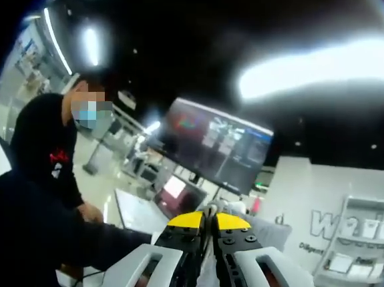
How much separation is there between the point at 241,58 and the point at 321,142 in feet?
6.707

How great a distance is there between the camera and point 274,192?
96.44 inches

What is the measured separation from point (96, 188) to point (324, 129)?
178.33 inches

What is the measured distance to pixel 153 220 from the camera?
1.845 feet

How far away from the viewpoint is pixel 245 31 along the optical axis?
3.897 ft

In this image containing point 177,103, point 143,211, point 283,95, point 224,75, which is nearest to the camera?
point 143,211

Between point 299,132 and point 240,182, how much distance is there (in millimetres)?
2258

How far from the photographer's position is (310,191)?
6.162 ft

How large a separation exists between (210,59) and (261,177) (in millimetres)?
3362

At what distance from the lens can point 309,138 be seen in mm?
1930

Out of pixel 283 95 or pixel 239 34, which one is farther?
pixel 283 95

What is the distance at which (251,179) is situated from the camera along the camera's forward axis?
0.564m

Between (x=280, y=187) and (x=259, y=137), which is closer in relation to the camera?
(x=259, y=137)

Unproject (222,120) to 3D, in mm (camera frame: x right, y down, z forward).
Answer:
(155, -122, 717)

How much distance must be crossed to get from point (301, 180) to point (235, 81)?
7.570ft

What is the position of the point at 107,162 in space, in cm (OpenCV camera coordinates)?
(-240.7, 50.4, 349.2)

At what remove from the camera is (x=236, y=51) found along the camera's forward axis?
4.949 ft

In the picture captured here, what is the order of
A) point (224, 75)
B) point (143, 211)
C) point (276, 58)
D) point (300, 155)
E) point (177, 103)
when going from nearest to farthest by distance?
point (143, 211) → point (177, 103) → point (276, 58) → point (224, 75) → point (300, 155)

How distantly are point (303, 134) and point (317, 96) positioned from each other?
0.914 m

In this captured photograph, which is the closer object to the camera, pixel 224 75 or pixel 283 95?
pixel 283 95

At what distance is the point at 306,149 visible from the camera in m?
2.131

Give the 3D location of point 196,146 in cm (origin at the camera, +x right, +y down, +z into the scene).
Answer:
(2.0, 1.3, 70.6)

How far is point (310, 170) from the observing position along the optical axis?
208.9cm
